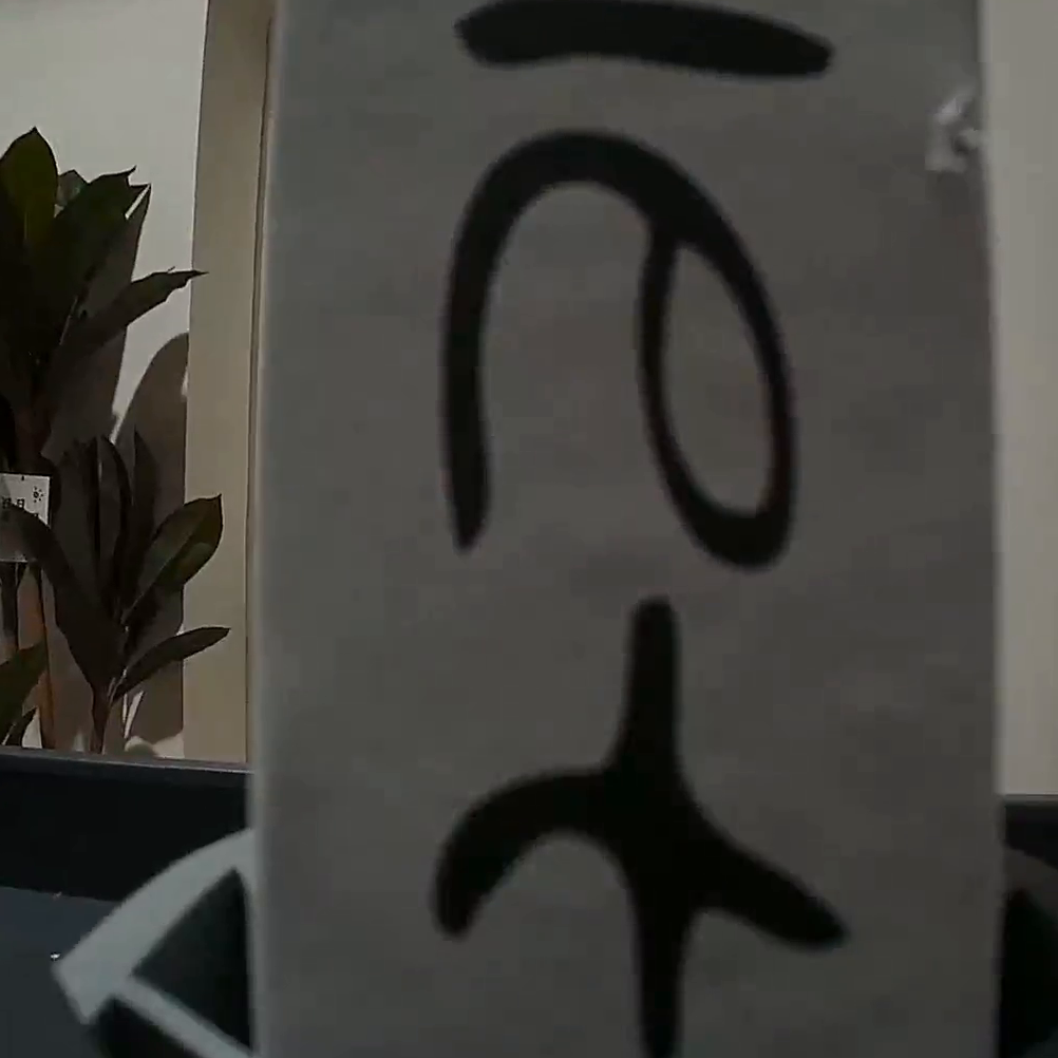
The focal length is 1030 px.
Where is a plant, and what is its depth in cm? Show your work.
Pixel: (126, 555)
Edges: (54, 611), (210, 557)
Size in the image = √((210 - 54)² + (611 - 557)²) = 165 px
Physical size ≈ 24.1 cm
Depth = focal length · physical size / size in the image = 1030 · 24.1 / 165 = 150.4 cm
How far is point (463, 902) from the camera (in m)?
0.059
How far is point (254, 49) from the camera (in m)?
1.698
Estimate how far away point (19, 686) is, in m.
1.338
